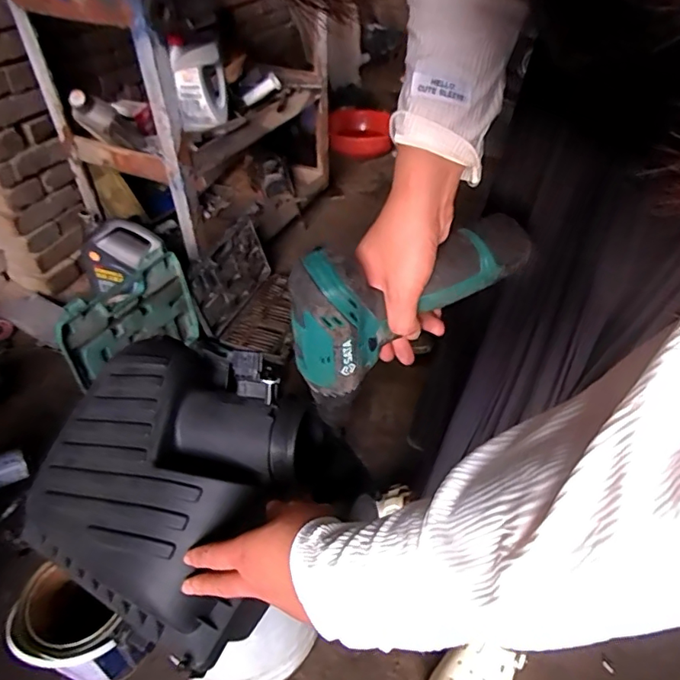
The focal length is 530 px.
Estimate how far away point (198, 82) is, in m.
1.31
